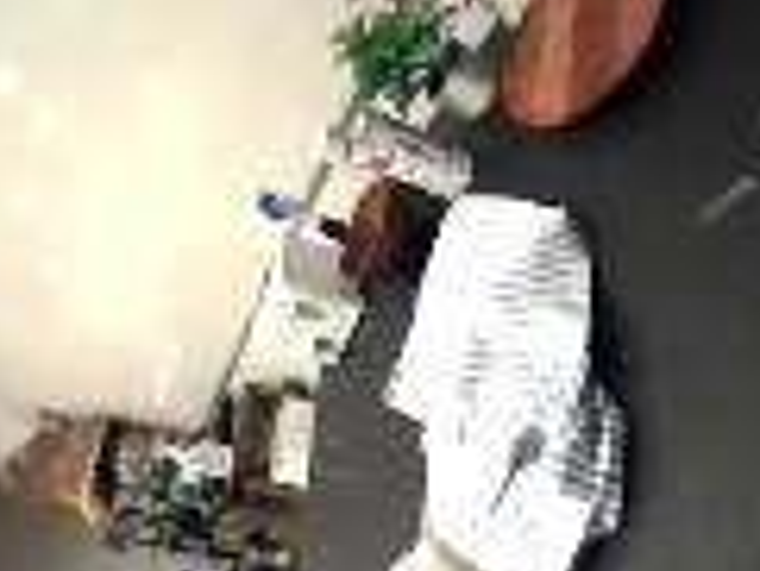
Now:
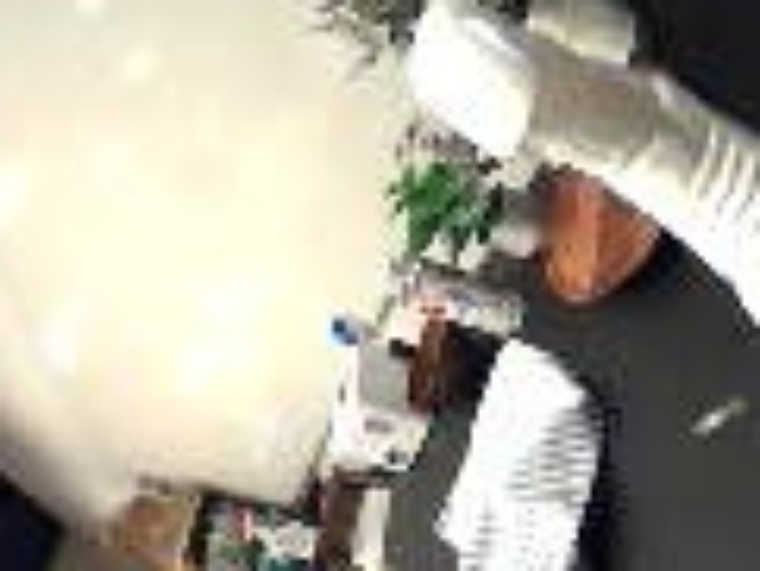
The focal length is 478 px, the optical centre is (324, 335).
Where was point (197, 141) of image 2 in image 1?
[115, 8]
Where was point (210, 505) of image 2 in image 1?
[115, 435]
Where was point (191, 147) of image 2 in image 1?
[107, 15]
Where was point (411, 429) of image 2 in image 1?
[344, 315]
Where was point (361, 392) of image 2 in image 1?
[288, 276]
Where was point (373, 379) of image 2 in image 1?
[303, 260]
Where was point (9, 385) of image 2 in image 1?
out of view
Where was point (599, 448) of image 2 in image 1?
[587, 266]
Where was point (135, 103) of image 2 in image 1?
out of view
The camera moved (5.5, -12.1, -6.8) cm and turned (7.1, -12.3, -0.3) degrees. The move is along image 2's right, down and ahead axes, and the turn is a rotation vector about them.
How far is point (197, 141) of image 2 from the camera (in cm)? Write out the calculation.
Match in image 1: (115, 8)
Lens distortion: too large to triangulate
Depth ~ 102.7 cm
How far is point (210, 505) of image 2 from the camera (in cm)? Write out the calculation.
Match in image 1: (115, 435)
Lens distortion: too large to triangulate
Depth ~ 266.8 cm
